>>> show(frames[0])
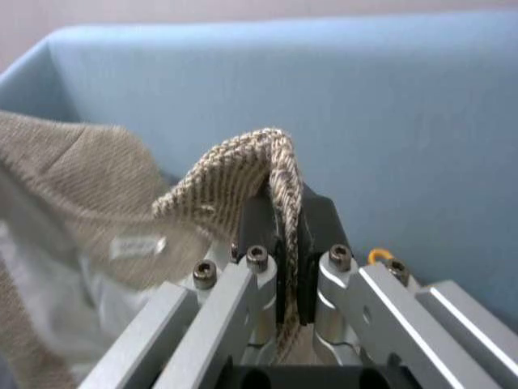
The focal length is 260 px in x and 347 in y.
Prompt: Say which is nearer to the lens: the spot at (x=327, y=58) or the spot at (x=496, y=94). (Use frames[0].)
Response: The spot at (x=496, y=94).

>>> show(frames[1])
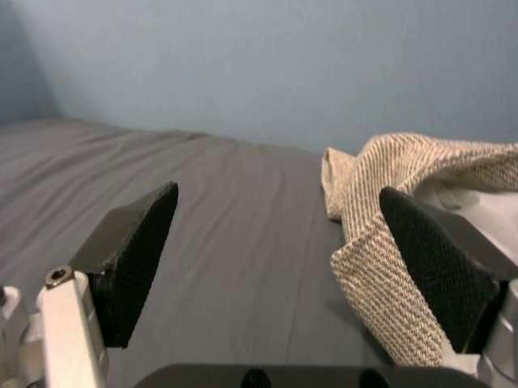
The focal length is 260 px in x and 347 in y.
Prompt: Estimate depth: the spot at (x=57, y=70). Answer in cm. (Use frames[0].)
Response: ~116.2 cm.

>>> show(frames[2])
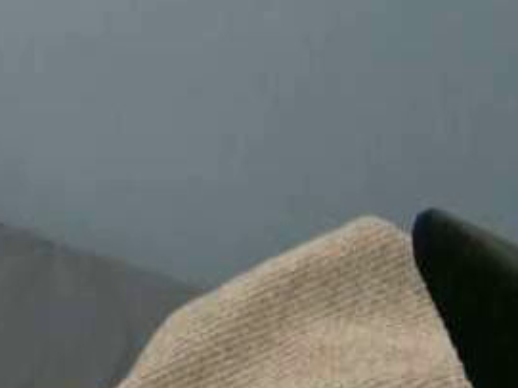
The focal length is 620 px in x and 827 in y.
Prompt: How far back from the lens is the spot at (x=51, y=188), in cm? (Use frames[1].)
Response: ~48.9 cm.

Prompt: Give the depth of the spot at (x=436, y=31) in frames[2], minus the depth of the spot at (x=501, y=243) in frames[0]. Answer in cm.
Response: 28.4 cm.

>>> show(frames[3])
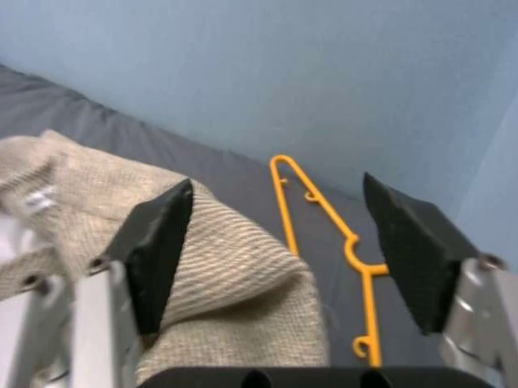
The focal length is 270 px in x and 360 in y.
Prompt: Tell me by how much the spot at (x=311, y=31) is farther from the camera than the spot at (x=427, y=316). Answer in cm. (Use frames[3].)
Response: ~36.5 cm.

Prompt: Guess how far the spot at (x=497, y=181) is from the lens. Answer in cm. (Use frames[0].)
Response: ~44.0 cm.

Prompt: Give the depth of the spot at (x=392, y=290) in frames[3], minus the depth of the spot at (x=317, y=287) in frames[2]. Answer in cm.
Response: -11.9 cm.

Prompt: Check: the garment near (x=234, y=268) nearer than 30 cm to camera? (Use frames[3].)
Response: Yes.

